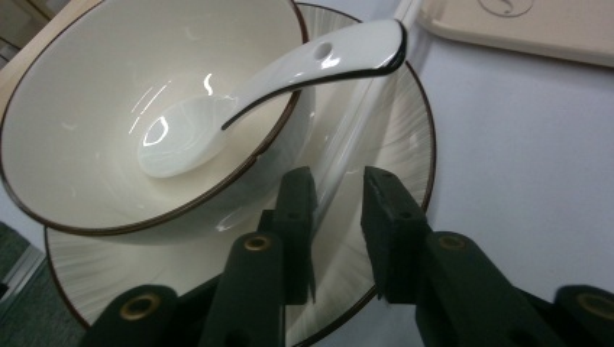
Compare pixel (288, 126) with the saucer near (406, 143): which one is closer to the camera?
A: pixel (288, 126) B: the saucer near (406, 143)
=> A
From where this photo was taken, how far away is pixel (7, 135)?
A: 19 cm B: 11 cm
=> B
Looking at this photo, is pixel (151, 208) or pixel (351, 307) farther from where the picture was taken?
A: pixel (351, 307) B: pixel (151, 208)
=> B
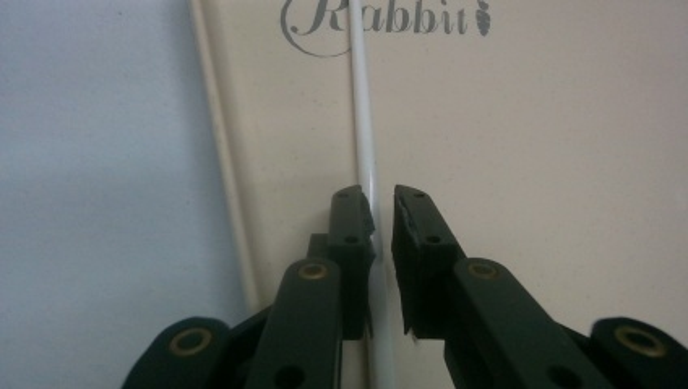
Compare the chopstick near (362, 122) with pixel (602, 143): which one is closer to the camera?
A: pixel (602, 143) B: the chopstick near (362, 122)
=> B
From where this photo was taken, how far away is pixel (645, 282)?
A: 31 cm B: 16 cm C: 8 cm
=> B
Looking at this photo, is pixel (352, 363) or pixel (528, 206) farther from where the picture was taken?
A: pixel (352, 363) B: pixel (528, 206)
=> B
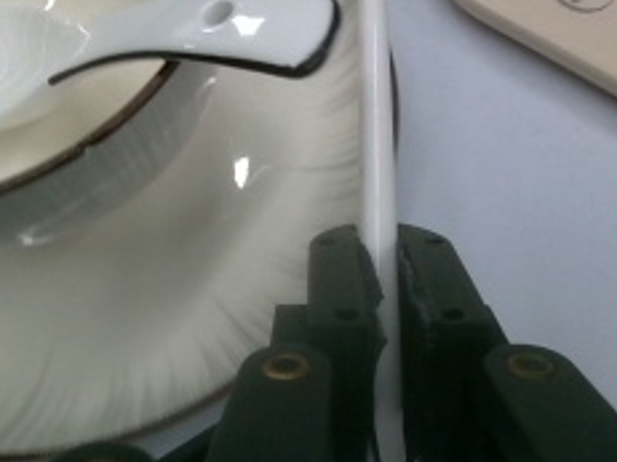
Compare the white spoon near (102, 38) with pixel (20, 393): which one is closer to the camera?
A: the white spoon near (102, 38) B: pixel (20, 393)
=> A
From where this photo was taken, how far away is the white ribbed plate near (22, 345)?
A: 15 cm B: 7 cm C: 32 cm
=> A
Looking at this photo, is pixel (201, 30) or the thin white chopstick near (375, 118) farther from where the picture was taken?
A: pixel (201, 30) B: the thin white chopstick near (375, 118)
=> B
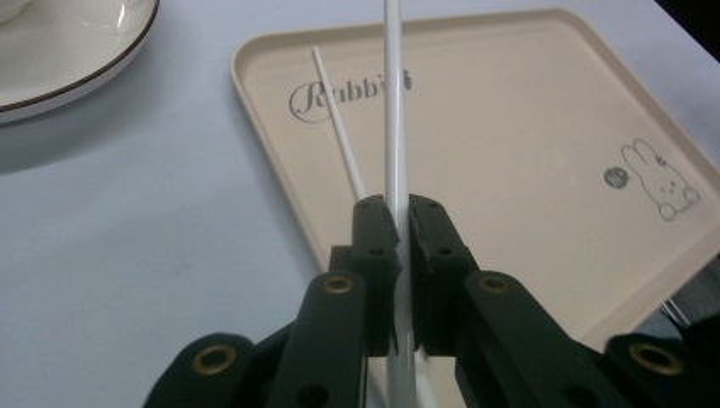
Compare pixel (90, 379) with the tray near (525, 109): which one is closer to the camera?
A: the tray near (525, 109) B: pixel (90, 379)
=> B
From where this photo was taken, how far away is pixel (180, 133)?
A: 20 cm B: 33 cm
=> A
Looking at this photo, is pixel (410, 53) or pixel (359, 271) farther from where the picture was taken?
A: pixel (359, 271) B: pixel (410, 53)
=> B
